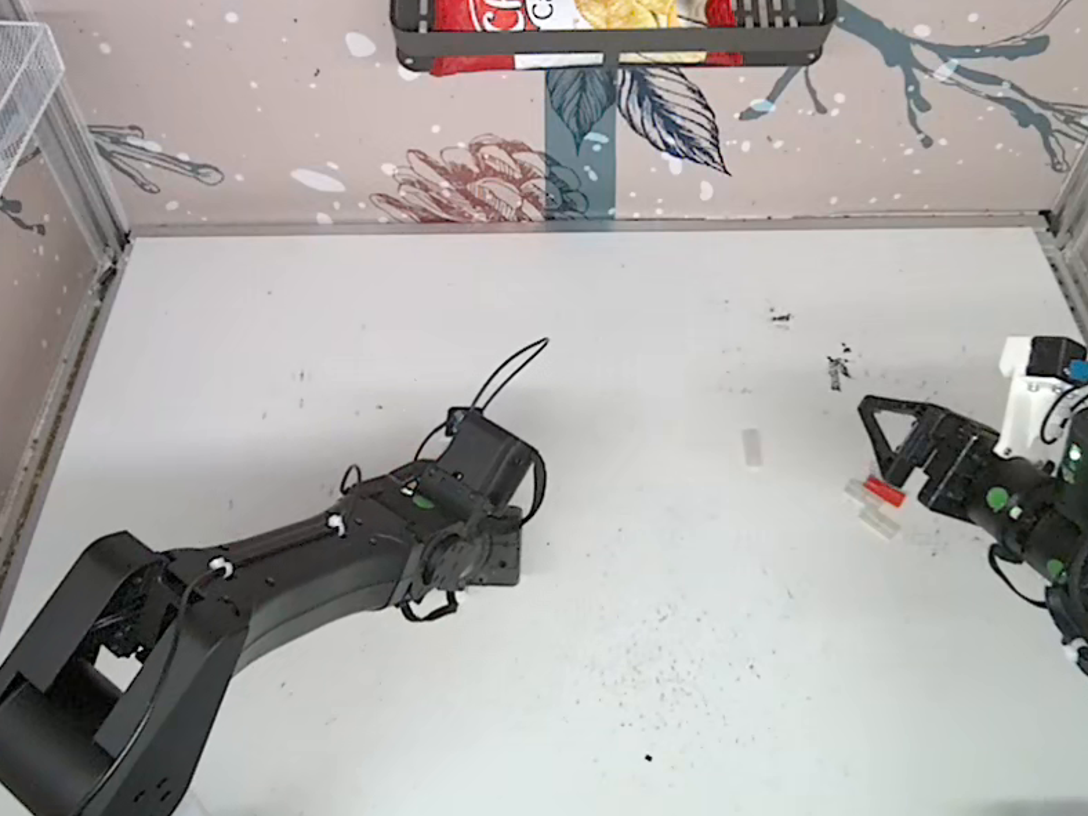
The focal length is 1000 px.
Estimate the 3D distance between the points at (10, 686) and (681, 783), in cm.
55.6
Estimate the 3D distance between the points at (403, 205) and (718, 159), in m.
0.392
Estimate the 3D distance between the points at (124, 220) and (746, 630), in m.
0.890
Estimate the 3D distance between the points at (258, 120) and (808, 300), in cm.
67.1
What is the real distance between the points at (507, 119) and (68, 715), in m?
0.836
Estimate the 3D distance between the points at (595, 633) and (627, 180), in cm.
55.7
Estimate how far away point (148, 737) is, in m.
0.450
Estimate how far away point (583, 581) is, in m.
0.938
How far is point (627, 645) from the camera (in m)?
0.899
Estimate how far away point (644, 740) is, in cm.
85.0
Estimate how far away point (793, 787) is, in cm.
82.4
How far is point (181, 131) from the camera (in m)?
1.173
